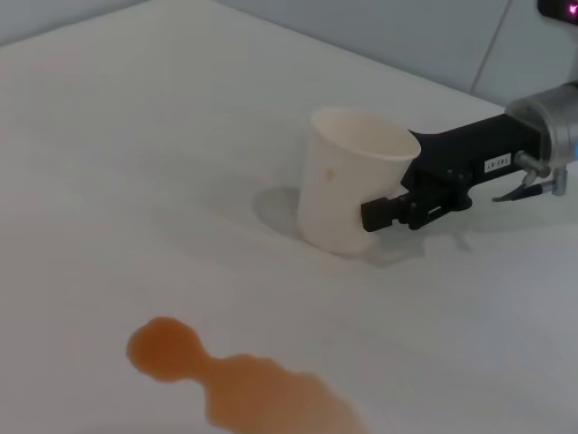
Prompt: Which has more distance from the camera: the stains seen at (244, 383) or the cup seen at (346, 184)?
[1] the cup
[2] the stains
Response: [1] the cup

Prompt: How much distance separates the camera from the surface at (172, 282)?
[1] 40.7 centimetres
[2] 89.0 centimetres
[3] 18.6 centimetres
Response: [1] 40.7 centimetres

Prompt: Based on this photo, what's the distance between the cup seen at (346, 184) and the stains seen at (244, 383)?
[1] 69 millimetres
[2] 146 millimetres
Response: [2] 146 millimetres

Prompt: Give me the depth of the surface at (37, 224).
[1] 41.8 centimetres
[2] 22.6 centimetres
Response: [1] 41.8 centimetres

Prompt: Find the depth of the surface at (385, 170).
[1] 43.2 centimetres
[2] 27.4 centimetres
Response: [1] 43.2 centimetres

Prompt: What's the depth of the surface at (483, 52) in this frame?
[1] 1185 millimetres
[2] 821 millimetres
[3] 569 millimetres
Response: [2] 821 millimetres

